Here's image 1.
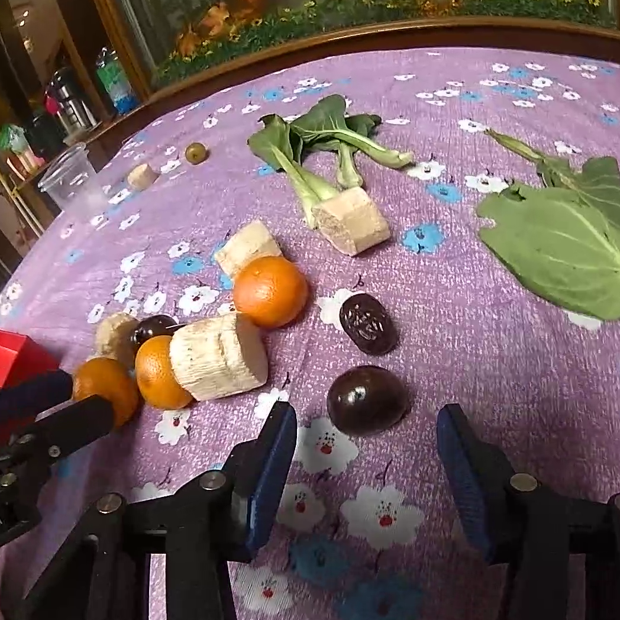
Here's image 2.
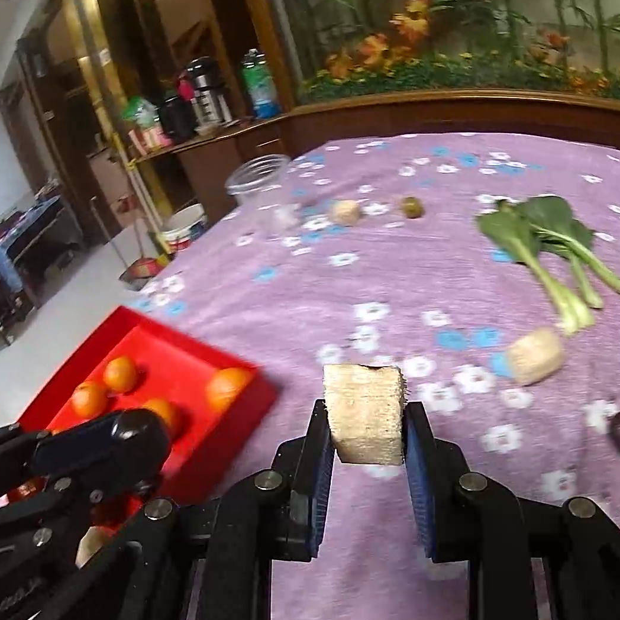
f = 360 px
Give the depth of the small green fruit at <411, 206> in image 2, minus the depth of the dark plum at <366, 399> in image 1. 264 millimeters
